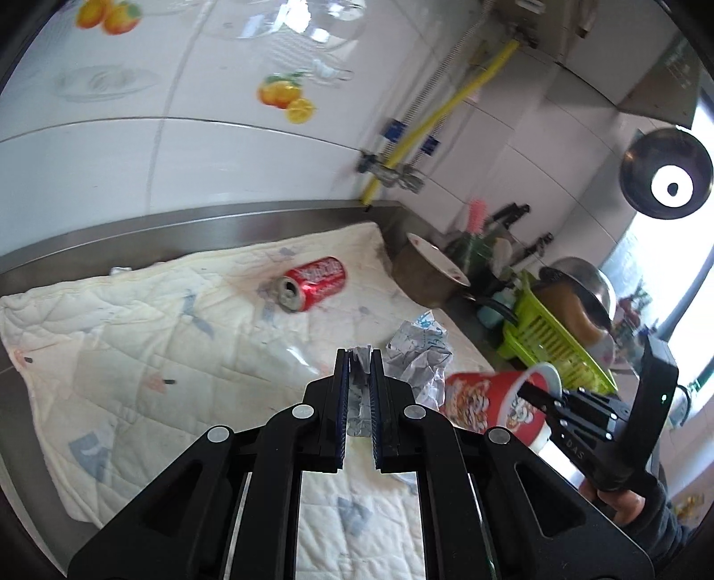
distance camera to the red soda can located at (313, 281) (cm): 37.5
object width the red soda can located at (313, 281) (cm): 5.8
